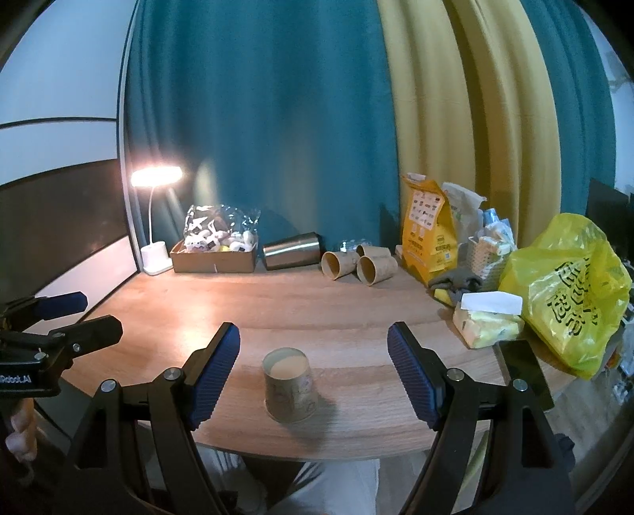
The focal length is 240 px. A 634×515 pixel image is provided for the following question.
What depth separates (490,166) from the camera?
0.57m

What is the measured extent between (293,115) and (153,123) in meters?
0.43

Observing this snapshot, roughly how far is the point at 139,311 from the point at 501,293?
0.75 m

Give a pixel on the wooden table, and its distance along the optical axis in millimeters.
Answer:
[317,309], 499 millimeters

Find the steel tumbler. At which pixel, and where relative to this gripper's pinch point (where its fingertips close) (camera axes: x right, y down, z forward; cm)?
(292, 250), offset (-5.9, -6.2, 53.4)

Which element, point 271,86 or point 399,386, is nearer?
point 399,386

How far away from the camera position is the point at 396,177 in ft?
2.23

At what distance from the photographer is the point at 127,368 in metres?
0.30

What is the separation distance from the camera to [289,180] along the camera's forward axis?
67.7 centimetres

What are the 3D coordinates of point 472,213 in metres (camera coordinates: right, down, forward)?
(0.391, -0.113, 0.505)

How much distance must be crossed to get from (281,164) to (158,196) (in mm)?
401

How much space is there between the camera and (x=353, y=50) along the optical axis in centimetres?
50.4

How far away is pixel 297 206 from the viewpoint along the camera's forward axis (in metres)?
0.71

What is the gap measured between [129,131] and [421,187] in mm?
849

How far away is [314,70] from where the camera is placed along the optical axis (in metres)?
0.53

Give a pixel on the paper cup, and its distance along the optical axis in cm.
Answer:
[290, 390], 24.1 cm

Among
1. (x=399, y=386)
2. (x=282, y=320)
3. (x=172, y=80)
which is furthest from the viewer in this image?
(x=172, y=80)

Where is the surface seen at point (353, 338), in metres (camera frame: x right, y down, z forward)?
(0.070, 0.138, 0.410)

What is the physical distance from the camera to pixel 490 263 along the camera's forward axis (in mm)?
438

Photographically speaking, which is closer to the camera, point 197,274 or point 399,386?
point 399,386
